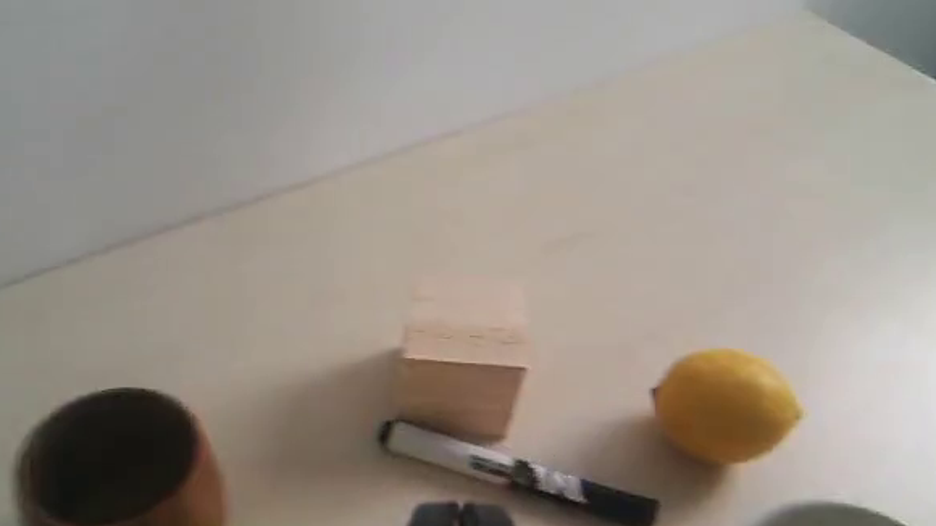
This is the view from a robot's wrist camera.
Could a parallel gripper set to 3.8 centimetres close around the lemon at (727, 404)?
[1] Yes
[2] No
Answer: 2
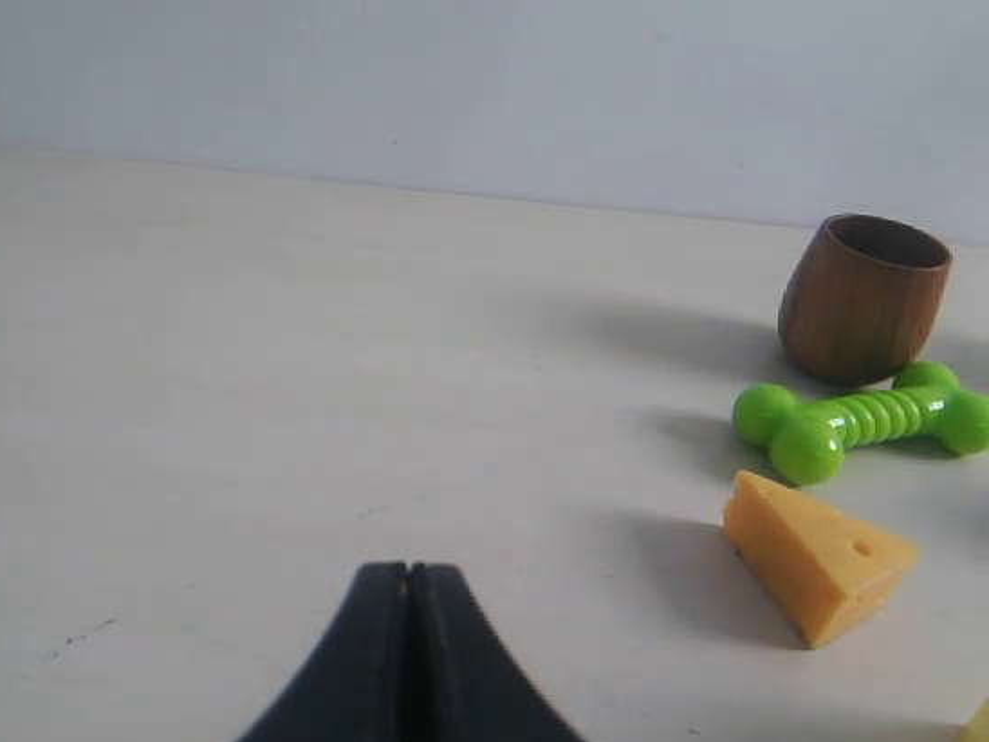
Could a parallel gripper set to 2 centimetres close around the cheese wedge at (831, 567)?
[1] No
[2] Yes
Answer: 1
